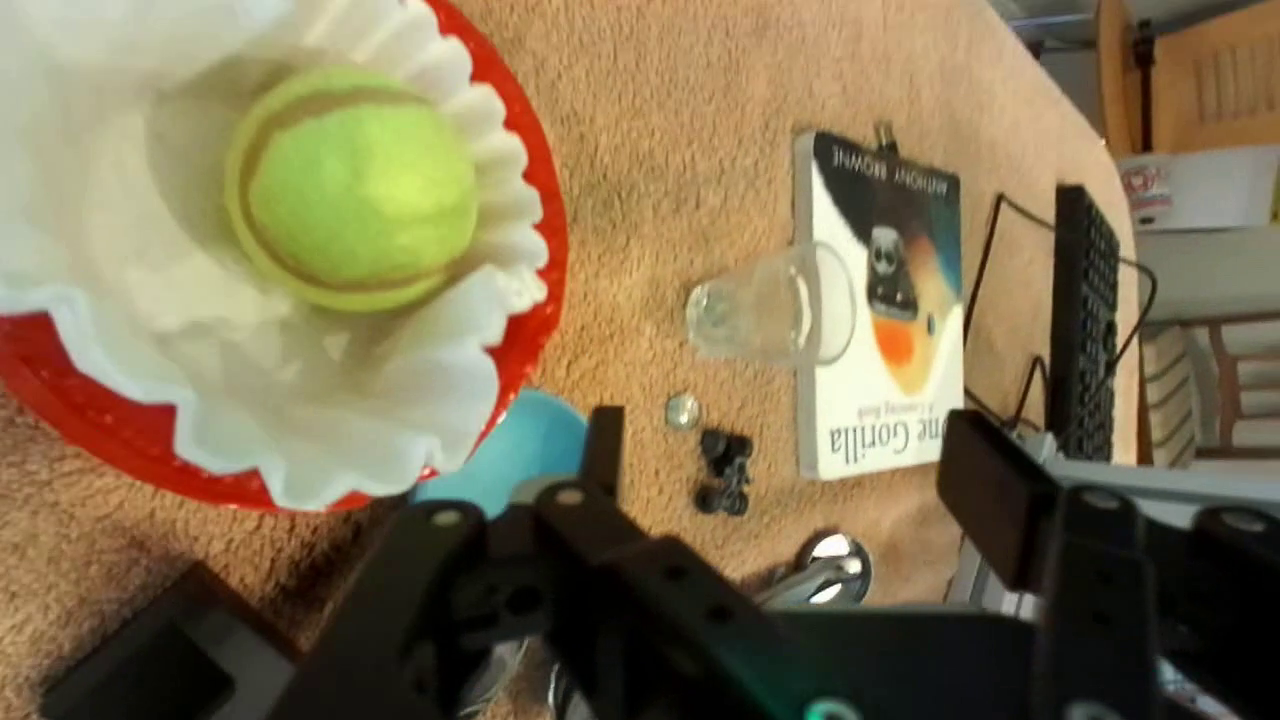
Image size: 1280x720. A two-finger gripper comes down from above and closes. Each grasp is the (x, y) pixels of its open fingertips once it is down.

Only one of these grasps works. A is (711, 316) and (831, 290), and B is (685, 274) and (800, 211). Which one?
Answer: A

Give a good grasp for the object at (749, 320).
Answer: [[766, 225], [778, 389]]

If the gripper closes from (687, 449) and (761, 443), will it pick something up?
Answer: Yes

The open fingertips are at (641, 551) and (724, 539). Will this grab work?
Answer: No

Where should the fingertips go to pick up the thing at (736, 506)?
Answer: [[680, 422], [767, 488]]

